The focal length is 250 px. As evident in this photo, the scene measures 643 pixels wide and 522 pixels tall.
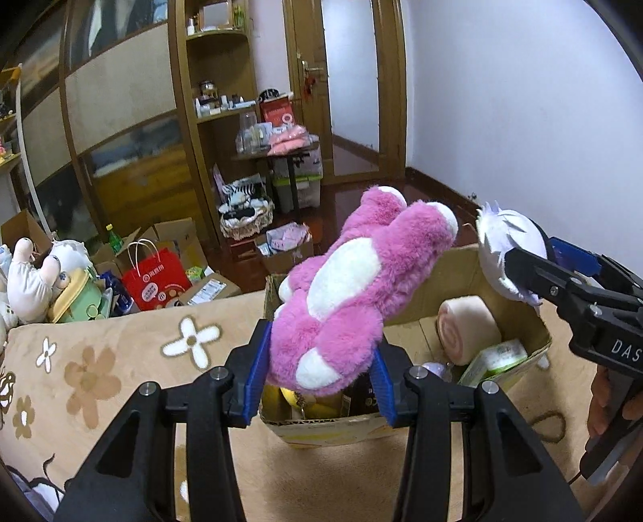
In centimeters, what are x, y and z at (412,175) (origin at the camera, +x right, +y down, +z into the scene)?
(81.5, -75.2, 193.5)

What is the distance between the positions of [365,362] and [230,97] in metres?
1.413

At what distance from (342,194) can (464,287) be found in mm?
1582

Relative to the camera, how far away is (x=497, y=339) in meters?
0.204

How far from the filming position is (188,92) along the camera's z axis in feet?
2.558

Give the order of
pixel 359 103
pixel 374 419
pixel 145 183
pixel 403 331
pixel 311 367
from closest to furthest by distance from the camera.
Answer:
pixel 311 367
pixel 374 419
pixel 403 331
pixel 145 183
pixel 359 103

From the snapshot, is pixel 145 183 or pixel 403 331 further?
pixel 145 183

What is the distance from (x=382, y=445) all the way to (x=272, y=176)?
1446 millimetres

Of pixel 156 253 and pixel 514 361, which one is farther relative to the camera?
pixel 156 253

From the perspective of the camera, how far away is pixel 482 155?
3.819 feet

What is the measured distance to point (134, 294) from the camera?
677 millimetres

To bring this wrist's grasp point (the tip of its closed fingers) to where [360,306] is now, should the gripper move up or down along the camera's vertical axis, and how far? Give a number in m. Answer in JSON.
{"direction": "up", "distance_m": 0.017}

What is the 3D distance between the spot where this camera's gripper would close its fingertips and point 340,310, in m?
0.038

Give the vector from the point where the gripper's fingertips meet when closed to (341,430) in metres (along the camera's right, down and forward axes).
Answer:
(0.017, 0.083, 0.014)

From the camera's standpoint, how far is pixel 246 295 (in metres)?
0.372

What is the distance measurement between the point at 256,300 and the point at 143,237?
0.942m

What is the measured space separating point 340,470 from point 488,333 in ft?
0.663

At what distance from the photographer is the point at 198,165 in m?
0.995

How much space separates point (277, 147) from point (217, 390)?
101.2 cm

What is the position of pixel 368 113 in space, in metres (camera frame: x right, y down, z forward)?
(0.388, -1.155, 1.651)

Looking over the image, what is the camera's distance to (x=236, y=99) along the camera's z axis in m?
1.053

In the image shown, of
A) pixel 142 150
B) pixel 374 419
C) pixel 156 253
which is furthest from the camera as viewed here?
pixel 142 150

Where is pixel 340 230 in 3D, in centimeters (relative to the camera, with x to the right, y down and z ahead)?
(12.1, -17.8, 136.0)

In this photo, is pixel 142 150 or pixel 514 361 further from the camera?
pixel 142 150

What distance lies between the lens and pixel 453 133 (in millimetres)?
1336

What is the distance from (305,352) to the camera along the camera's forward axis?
0.095 metres

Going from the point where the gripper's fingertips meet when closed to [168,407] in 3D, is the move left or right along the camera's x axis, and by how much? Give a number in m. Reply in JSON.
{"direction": "left", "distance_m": 0.048}
